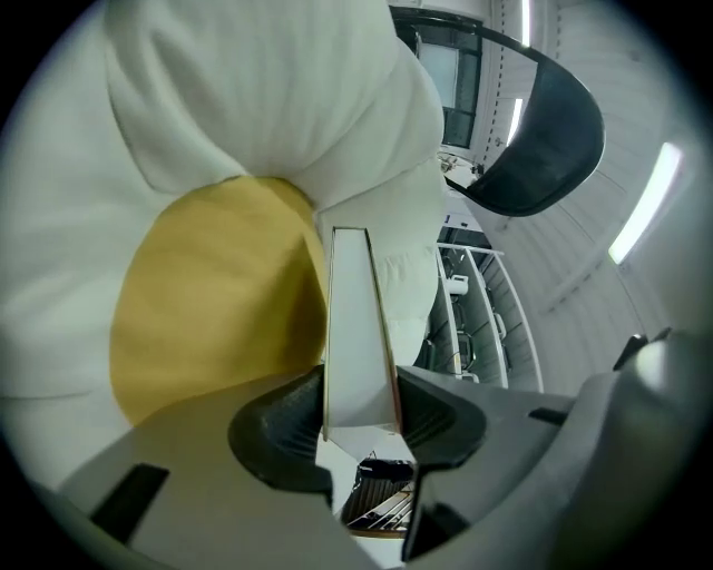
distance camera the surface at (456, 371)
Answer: 1.081 m
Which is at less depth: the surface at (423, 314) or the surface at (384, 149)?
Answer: the surface at (384, 149)
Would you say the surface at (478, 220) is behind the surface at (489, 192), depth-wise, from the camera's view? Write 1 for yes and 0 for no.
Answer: 1
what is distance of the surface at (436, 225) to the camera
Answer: 0.391 m
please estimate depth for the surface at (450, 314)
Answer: 1.383 m
